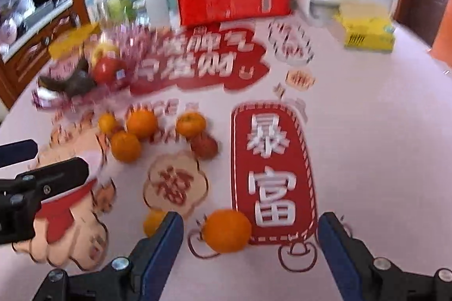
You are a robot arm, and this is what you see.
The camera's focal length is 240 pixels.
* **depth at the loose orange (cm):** 21
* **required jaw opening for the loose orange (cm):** 5
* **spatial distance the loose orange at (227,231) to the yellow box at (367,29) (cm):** 49
